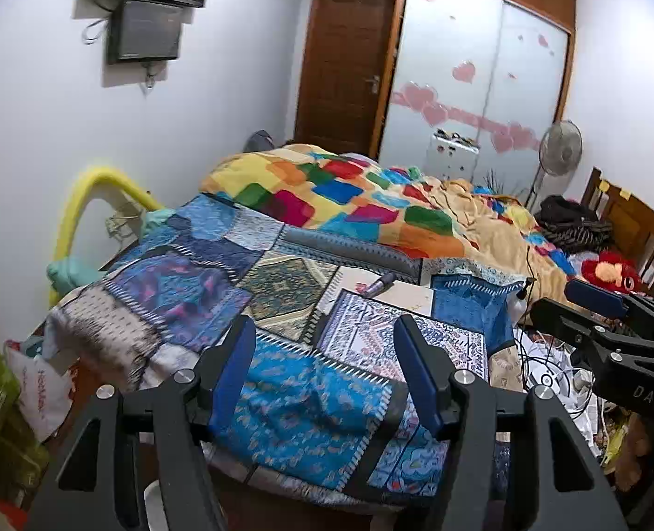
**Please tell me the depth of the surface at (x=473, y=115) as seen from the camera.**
180.1 centimetres.

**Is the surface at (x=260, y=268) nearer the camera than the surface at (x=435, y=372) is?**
No.

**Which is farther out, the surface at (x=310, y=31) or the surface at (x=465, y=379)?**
The surface at (x=310, y=31).

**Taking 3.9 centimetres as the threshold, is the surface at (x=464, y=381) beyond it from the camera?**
Yes.

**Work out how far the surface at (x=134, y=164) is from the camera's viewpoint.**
106.3 centimetres.

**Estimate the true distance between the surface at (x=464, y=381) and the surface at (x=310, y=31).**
315.4 centimetres.

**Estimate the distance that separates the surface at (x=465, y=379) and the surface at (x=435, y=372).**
1.0 centimetres.

